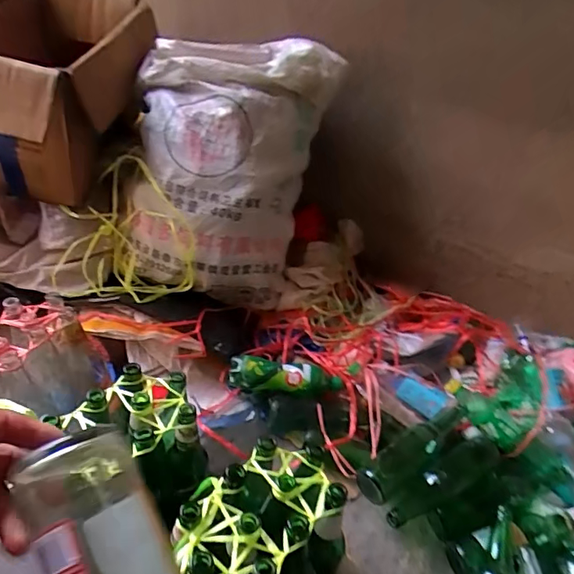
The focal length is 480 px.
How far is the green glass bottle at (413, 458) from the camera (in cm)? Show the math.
Edges: (364, 496), (460, 407)
Physical span ≈ 23.5 cm
Span in the image = √((460 − 364)² + (496 − 407)²) = 131 px
Distance = focal length × physical span / span in the image = 480 × 23.5 / 131 = 86.1 cm
